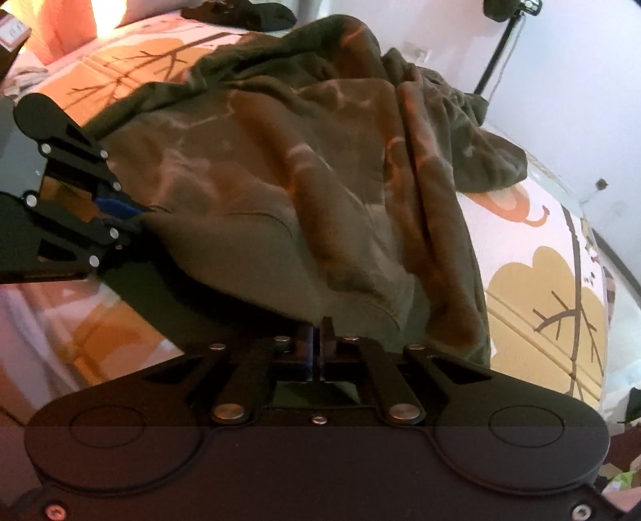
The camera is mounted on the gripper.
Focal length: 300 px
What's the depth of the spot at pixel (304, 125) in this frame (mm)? Roughly 340 mm.
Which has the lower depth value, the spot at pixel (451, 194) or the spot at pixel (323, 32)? The spot at pixel (451, 194).
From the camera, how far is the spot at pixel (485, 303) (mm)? Roughly 272 mm.
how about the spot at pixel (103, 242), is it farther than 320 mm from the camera Nope.
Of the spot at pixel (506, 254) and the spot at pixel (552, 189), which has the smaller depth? The spot at pixel (506, 254).
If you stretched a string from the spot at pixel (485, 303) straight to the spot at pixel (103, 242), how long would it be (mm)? Roughly 332 mm.
